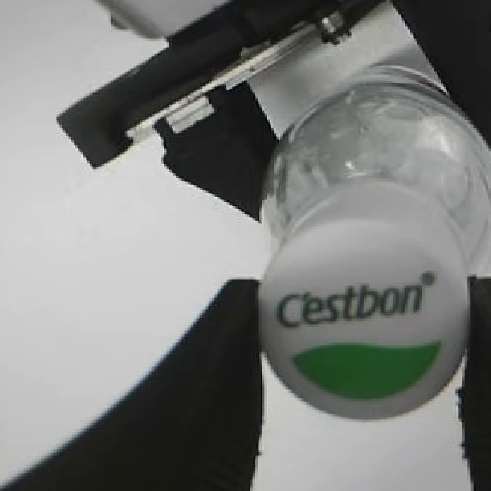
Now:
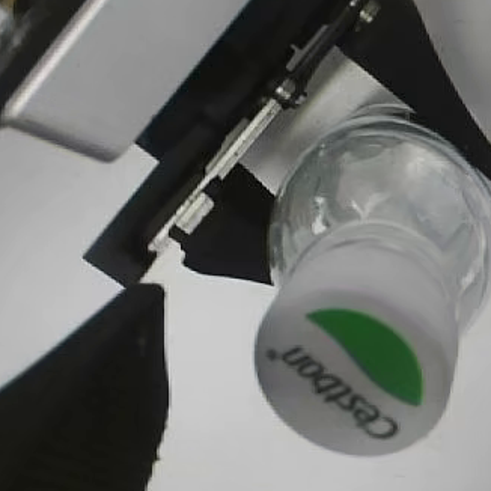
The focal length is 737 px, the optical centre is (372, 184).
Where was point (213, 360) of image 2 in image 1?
[144, 263]
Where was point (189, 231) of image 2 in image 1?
[176, 130]
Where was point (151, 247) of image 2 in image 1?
[130, 133]
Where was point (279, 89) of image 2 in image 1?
[325, 20]
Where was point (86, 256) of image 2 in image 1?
[59, 119]
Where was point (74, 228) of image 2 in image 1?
[41, 84]
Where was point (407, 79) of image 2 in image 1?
[453, 53]
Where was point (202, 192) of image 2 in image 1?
[204, 95]
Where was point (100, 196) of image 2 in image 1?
[79, 61]
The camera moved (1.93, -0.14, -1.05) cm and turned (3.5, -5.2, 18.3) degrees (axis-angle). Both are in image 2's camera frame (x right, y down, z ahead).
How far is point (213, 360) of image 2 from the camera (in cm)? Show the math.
Match in image 1: (144, 263)
Lens distortion: small
With the camera's turn undone = (144, 263) rotated by (-3.5, 5.2, -18.3) degrees = (255, 363)
Shift in x = 255 - 213 = 42 px
Pixels from centre = 255 - 372 = -117 px
Depth = (focal length * move right - pixels from centre * move ahead) / shift = (737 * 1.93 - (-117) * (-1.05)) / 42 = (1422.41 - 122.85) / 42 = 1299.56 / 42 = 30.9 cm
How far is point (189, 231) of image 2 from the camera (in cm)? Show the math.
Match in image 1: (176, 130)
Lens distortion: small
With the camera's turn undone = (176, 130) rotated by (-3.5, 5.2, -18.3) degrees = (245, 227)
Shift in x = 245 - 189 = 56 px
Pixels from centre = 245 - 372 = -127 px
Depth = (focal length * move right - pixels from centre * move ahead) / shift = (737 * 1.93 - (-127) * (-1.05)) / 56 = (1422.41 - 133.35) / 56 = 1289.06 / 56 = 23.0 cm
